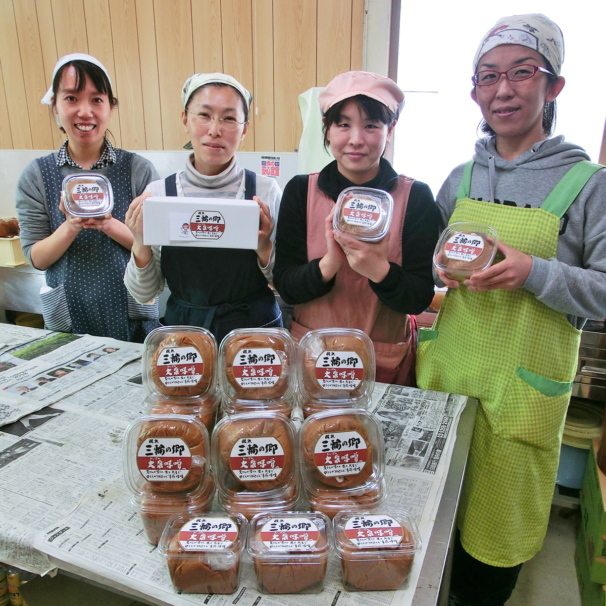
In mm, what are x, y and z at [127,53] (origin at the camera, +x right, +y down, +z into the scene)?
(-1325, -1885, 3469)

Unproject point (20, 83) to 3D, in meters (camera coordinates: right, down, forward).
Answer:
(-2.36, -1.83, 3.83)

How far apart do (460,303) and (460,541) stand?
785 millimetres

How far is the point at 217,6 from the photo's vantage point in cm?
318

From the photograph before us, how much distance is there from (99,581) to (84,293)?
1.37m

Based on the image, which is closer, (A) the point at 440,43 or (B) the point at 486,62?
(B) the point at 486,62

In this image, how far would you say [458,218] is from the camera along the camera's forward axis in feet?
4.58

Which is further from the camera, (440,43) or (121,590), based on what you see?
(440,43)

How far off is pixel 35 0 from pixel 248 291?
3588mm

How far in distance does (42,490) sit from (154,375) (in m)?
0.36

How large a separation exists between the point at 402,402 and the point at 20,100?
4.17 metres

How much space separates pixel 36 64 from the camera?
3740 millimetres

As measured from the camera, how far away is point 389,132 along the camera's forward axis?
1396 millimetres

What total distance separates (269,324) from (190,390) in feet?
2.30

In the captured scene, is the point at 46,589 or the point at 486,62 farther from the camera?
the point at 46,589

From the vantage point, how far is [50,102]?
6.03 feet

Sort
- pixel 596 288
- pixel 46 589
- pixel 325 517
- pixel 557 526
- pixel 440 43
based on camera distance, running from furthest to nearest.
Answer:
pixel 440 43, pixel 557 526, pixel 46 589, pixel 596 288, pixel 325 517

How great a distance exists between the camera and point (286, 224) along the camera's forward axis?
149cm

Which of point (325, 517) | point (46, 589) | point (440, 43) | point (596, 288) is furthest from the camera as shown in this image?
point (440, 43)

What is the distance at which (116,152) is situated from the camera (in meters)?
1.98

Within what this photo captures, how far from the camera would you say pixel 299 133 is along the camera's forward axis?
328 cm

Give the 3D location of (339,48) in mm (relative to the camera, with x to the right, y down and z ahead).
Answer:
(238, -1676, 3029)

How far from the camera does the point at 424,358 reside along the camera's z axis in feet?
5.09
